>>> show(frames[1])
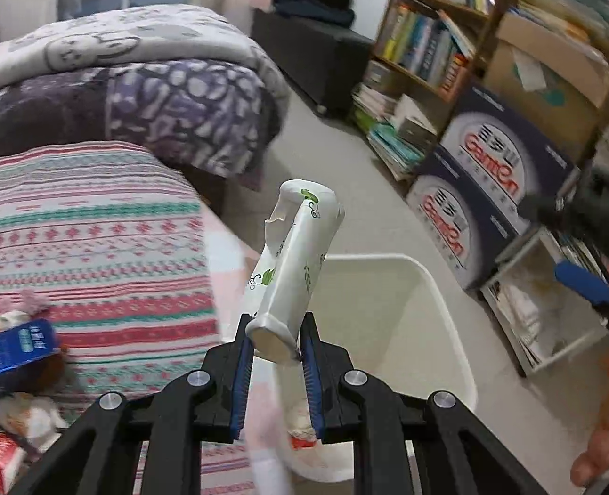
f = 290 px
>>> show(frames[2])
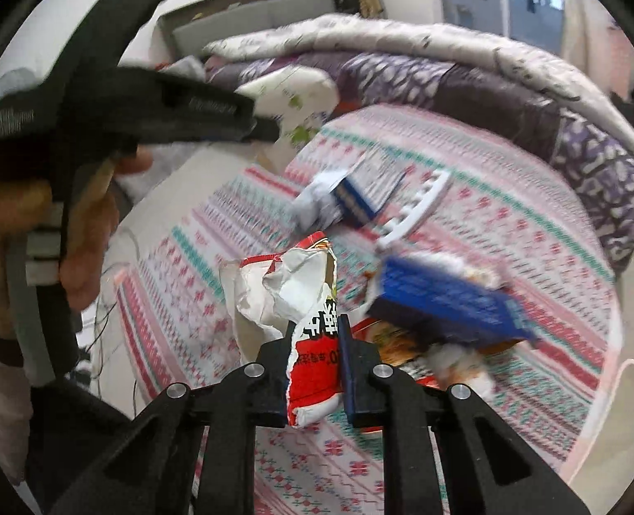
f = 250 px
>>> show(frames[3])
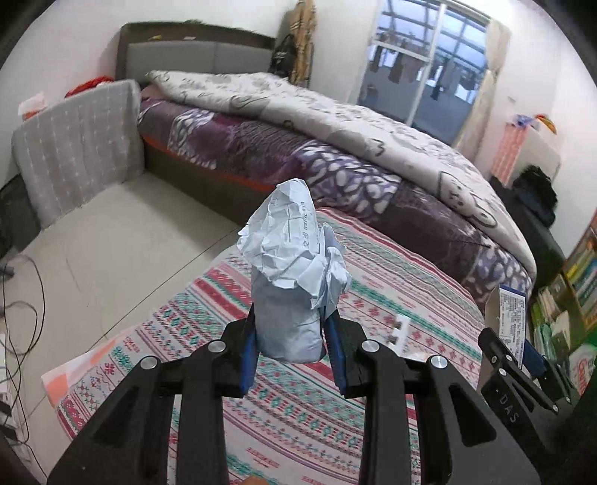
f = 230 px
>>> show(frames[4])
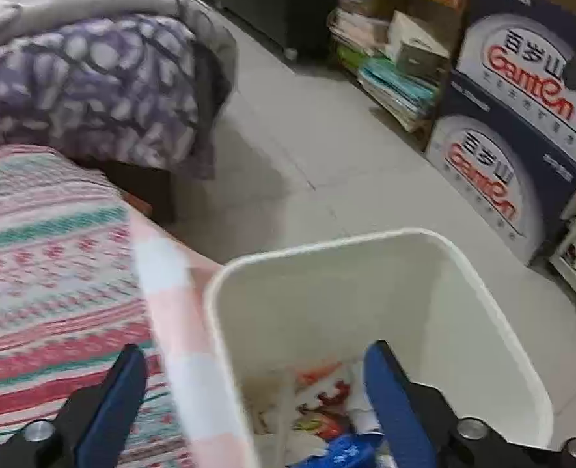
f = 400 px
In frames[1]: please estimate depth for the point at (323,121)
roughly 119.2 centimeters
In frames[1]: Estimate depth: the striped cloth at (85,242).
roughly 24.4 centimeters
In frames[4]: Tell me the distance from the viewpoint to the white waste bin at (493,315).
roughly 29.5 centimeters
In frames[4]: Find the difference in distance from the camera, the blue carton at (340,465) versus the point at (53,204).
roughly 6.3 centimeters
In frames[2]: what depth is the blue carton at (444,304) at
roughly 16.0 centimeters
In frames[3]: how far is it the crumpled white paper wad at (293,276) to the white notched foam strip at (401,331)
roughly 29.2 centimeters
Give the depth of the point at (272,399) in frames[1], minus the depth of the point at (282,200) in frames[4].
-56.1 centimeters
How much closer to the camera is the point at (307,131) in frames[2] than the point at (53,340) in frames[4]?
4.5 centimeters
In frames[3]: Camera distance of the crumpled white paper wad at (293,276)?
roughly 8.8 centimeters
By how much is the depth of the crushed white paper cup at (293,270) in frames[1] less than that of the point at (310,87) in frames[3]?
212.8 centimeters
